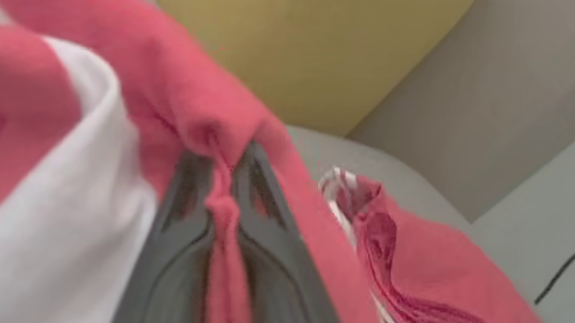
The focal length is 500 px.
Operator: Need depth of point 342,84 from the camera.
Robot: 66.1 centimetres
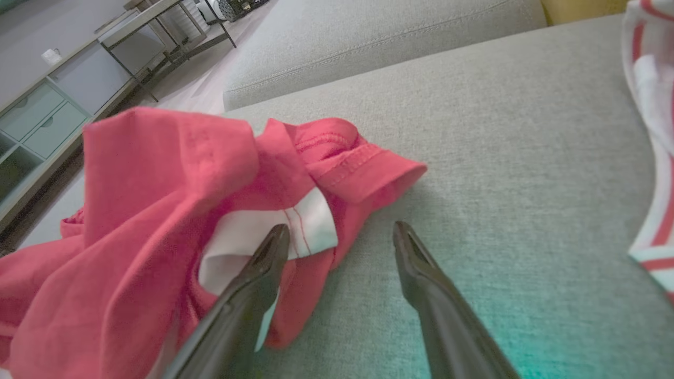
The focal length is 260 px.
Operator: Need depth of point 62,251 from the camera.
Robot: 14.7 centimetres
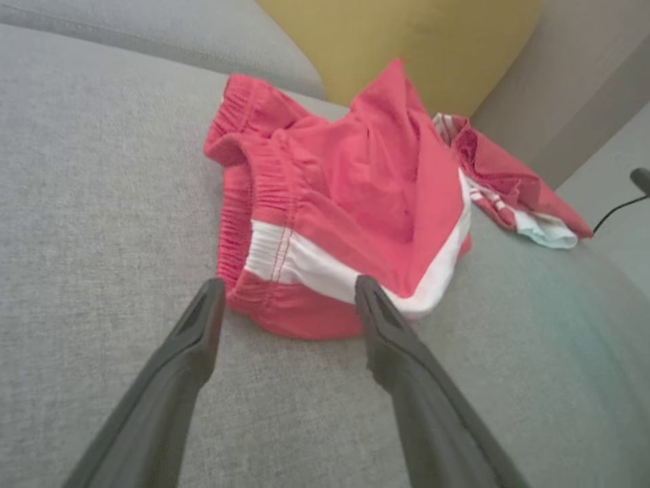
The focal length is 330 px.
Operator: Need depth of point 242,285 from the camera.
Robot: 12.6 centimetres
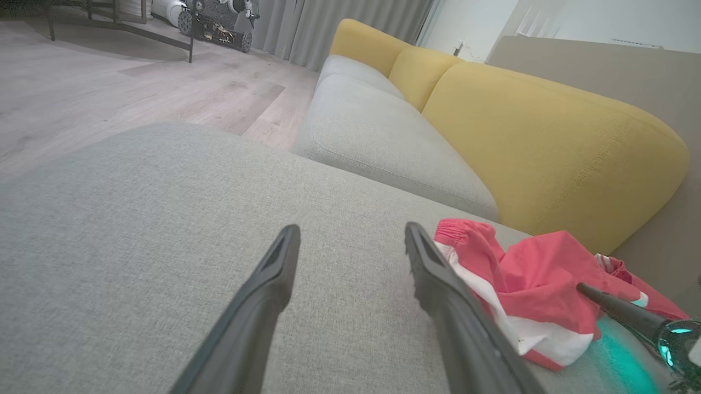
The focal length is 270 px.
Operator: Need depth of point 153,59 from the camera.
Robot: 159.7 centimetres
